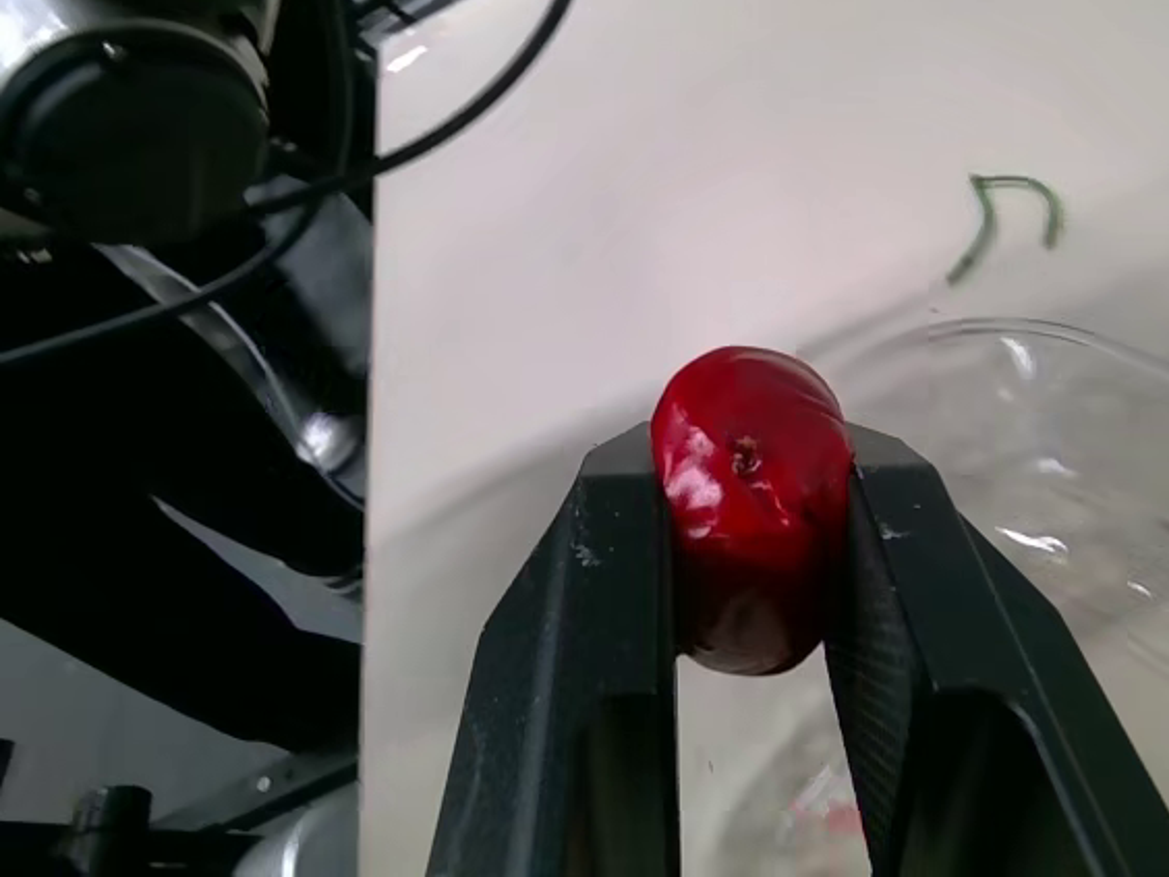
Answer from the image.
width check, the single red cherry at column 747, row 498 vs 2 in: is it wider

Nope

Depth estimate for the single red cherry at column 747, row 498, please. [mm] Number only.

72

